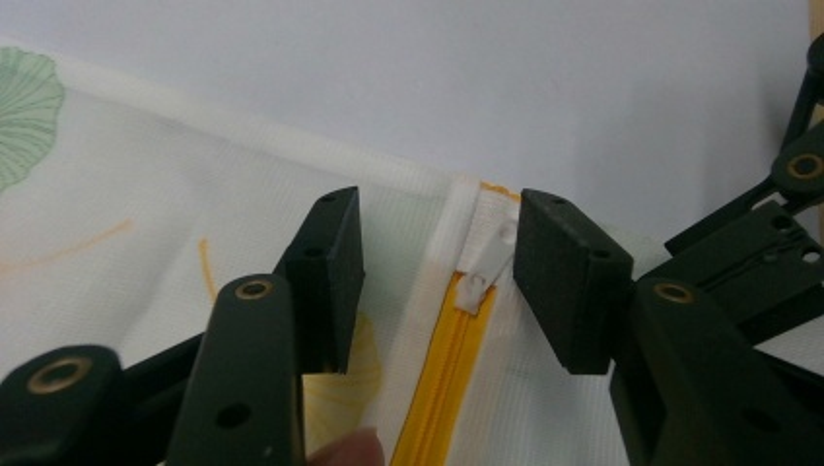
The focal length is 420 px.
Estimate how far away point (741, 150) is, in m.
0.139
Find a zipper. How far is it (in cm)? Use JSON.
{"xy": [422, 449], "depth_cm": 9.4}
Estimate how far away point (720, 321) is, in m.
0.061
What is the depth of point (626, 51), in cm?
15.3
